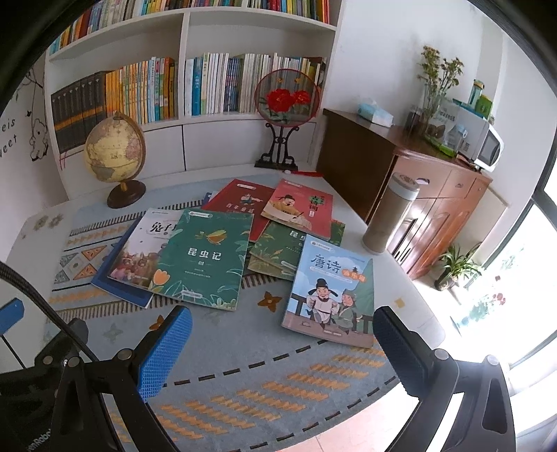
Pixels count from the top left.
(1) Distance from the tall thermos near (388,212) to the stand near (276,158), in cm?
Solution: approx. 45.9 cm
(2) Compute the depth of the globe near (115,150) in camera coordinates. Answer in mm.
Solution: approx. 366 mm
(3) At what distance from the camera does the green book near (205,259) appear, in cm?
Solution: approx. 39.6 cm
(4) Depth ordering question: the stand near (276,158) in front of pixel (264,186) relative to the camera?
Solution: no
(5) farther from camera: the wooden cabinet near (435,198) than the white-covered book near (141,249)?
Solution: yes
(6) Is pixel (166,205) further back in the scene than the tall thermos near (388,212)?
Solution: yes
